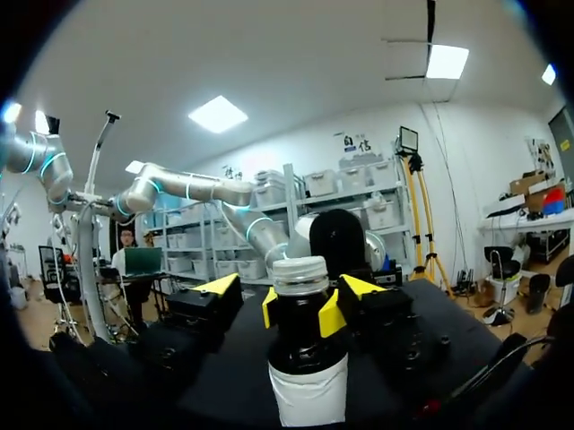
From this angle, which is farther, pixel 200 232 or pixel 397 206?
pixel 200 232

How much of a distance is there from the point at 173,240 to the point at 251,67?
2.746m

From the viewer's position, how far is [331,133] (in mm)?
2429

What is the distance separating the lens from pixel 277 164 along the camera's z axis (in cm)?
272.0

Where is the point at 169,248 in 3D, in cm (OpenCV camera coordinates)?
(-208.3, 60.9, 268.1)

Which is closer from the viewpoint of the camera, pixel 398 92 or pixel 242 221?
pixel 242 221

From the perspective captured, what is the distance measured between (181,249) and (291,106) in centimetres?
260.8

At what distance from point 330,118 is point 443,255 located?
94.15 inches

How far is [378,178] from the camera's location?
1706 millimetres

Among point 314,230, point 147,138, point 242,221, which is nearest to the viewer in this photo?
point 314,230

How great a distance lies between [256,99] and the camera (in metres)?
2.010

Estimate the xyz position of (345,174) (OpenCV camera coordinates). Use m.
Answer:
(0.546, -0.391, 1.839)

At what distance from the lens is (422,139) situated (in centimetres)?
191.2

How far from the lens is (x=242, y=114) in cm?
218.7

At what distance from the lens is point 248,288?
6.830 feet

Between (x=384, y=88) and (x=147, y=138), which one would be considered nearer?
(x=384, y=88)

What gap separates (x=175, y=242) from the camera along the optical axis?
2.648 m

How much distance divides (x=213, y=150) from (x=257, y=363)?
3.351 metres

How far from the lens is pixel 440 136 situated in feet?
5.907

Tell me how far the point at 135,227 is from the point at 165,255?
6.863 ft

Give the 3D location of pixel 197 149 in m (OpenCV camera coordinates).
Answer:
(-1.645, -1.113, 2.886)

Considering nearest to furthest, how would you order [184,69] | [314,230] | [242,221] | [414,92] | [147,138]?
1. [314,230]
2. [242,221]
3. [184,69]
4. [414,92]
5. [147,138]

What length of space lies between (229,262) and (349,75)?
2580 millimetres
